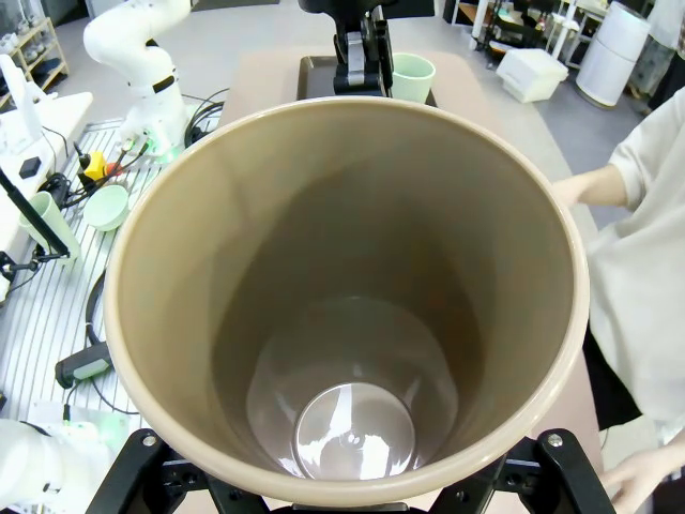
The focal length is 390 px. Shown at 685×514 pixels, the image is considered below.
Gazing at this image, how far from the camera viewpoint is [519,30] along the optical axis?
2.21 metres

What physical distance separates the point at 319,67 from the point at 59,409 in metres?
0.90

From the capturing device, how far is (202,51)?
8.264 feet

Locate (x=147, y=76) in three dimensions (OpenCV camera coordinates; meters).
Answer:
(-0.433, -0.409, 0.692)

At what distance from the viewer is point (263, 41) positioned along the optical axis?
2601mm

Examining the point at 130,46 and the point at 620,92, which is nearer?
the point at 130,46

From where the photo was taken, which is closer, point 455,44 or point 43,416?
point 43,416

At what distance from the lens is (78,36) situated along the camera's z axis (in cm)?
291.3

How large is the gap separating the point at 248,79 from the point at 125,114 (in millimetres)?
1852

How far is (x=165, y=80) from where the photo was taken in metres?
0.73

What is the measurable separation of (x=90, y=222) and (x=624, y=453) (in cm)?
193.6

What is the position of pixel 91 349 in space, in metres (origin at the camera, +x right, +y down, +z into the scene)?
(-0.444, 0.145, 0.562)

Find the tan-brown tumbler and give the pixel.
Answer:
(343, 301)

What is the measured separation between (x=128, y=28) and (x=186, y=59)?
233.2 centimetres

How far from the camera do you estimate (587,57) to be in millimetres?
2307

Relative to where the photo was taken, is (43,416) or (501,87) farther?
(501,87)

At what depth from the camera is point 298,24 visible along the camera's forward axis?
9.110 ft

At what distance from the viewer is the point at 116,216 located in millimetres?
713
